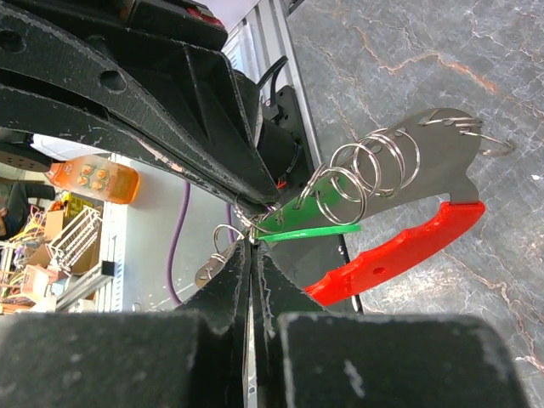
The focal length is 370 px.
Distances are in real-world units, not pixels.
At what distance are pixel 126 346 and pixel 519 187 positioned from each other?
1.009ft

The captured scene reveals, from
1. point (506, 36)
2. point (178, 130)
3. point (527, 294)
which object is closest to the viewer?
point (178, 130)

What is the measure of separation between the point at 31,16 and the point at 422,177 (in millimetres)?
150

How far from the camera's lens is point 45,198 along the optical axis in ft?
11.891

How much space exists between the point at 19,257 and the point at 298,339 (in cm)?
334.6

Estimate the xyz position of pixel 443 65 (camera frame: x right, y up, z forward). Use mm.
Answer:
(155, 126, 339)

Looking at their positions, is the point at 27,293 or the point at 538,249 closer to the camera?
the point at 538,249

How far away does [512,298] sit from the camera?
25.6cm

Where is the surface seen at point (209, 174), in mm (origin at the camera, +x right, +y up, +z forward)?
(-26, 12, 153)

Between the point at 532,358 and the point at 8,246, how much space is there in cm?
356.4

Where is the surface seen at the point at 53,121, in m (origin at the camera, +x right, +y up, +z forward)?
(-0.085, 0.032, 0.140)

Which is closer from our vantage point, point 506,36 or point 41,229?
point 506,36

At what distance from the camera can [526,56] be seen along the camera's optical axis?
11.47 inches

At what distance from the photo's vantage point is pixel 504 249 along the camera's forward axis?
267 millimetres

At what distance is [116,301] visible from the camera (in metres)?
0.670

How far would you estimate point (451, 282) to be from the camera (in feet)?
0.938

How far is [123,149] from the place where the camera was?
151 mm

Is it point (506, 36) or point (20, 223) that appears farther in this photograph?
point (20, 223)

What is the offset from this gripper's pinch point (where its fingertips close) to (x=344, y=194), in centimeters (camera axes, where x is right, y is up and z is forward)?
(3.7, 2.1, 0.0)

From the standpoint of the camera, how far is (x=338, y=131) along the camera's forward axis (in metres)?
0.406

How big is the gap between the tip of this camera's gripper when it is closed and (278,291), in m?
0.058

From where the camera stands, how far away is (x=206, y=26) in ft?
0.548

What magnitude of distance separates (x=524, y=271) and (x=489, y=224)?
0.039 metres

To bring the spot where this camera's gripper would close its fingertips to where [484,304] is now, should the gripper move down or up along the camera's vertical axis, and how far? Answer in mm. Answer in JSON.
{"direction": "down", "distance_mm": 55}

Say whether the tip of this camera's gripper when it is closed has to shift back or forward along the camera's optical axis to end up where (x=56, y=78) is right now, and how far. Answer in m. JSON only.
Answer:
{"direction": "back", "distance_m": 0.022}

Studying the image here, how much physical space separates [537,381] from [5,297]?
10.812 feet

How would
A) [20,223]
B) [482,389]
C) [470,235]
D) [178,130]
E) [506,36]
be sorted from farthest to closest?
[20,223], [506,36], [470,235], [178,130], [482,389]
